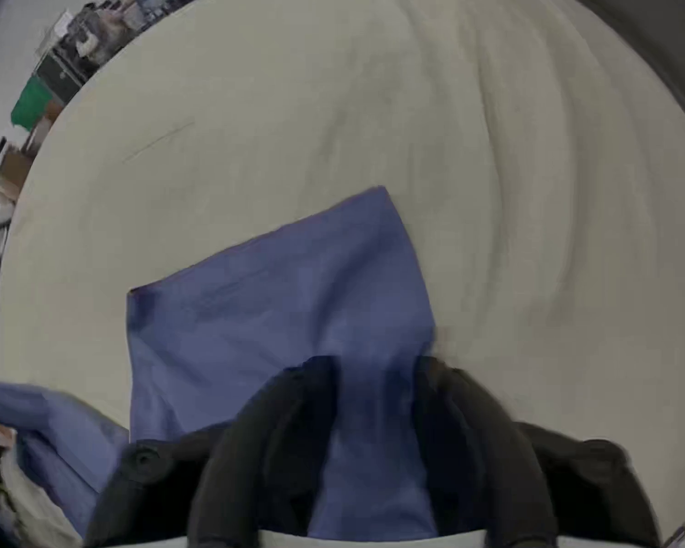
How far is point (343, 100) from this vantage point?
0.472 feet

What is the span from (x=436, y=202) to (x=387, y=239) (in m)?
0.031

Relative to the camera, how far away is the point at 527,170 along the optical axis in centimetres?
11.3

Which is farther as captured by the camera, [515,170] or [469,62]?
[469,62]

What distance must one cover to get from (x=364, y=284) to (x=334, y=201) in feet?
0.145

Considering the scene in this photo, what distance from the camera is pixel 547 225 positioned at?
0.105 m

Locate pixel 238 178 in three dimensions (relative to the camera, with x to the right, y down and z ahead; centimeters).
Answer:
(-6.4, -5.6, 14.4)

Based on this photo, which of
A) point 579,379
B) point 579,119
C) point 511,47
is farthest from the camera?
point 511,47

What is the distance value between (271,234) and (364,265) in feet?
0.168

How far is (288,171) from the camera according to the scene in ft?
0.454

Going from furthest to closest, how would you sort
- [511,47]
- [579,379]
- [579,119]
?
[511,47]
[579,119]
[579,379]

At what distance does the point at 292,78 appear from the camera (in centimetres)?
15.9

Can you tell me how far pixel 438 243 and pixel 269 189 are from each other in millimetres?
95

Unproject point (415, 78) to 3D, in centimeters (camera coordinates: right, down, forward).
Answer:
(4.7, -13.3, 13.9)

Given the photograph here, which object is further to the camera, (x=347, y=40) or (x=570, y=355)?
(x=347, y=40)

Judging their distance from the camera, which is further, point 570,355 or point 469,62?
point 469,62

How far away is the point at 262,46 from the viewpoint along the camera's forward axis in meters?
0.184

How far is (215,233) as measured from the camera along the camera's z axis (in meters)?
0.139

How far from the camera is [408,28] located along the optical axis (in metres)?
0.156

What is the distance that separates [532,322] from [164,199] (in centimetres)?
23.6

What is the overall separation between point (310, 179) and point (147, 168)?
157 mm

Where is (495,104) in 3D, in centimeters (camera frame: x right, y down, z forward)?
(9.8, -11.0, 12.4)

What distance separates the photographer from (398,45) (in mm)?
151
